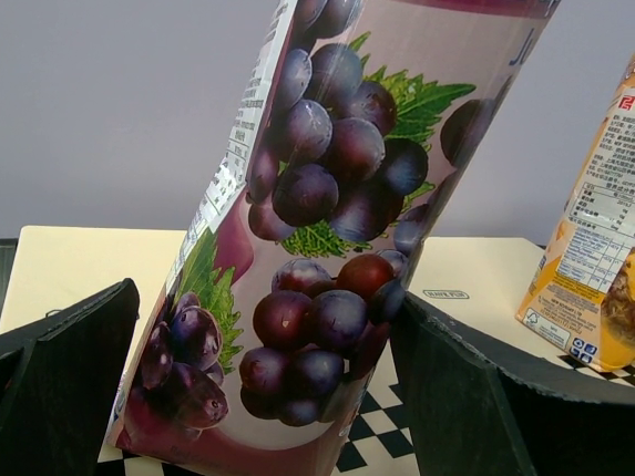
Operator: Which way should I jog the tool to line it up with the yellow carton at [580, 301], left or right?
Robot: Right.
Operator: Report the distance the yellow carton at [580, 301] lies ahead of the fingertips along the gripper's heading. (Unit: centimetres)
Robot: 6.2 centimetres.
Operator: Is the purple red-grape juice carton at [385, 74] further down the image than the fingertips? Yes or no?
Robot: No.
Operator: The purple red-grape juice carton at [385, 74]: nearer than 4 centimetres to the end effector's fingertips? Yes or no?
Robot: No.
